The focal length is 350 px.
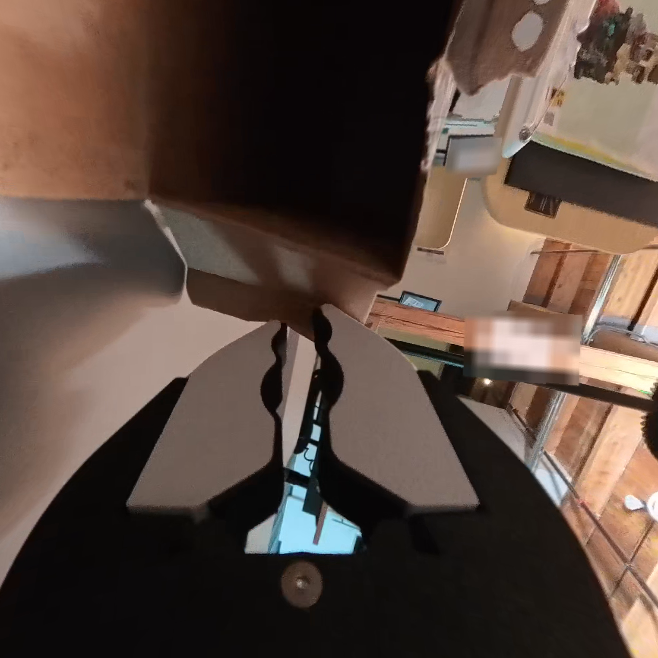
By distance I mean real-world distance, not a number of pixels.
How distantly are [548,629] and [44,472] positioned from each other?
5.16 inches

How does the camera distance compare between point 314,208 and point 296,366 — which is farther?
point 296,366

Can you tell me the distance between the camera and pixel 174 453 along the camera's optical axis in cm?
7.0

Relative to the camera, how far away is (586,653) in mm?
48

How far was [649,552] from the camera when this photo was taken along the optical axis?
3220 mm

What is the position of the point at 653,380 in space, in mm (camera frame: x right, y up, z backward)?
(2066, -334, -2417)

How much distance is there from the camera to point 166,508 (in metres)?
0.060

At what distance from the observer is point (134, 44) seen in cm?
9.9

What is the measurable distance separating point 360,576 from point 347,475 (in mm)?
20

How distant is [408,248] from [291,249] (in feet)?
0.149

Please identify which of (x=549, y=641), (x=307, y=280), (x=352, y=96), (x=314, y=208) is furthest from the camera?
(x=314, y=208)

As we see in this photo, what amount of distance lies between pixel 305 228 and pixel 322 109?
0.071 meters

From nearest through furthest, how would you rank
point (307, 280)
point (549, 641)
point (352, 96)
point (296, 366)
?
point (549, 641) < point (307, 280) < point (352, 96) < point (296, 366)

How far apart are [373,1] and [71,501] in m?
0.182

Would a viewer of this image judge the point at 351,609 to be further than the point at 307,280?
No

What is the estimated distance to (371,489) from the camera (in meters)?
0.066

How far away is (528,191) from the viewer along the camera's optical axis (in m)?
0.392

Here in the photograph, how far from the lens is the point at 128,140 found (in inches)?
4.12

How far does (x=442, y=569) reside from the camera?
52 mm

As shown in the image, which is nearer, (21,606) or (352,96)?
(21,606)

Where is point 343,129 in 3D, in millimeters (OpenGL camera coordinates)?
(6, 94, -168)

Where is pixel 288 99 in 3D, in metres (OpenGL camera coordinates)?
(-0.021, 0.112, -0.172)

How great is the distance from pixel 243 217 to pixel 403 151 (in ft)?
0.258
